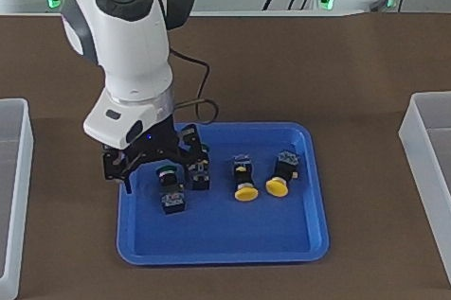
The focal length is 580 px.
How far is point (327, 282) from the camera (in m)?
0.904
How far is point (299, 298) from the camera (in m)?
0.887
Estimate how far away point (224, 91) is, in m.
1.130
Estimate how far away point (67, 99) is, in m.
1.104
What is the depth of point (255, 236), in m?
0.946
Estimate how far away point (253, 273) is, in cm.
90.9
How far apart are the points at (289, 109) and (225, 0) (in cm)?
104.1
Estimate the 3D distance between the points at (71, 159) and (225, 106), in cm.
30.4
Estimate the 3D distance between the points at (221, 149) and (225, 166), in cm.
3.8
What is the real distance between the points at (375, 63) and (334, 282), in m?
0.478
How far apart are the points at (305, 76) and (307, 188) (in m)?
0.268
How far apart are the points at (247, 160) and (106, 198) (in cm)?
24.8
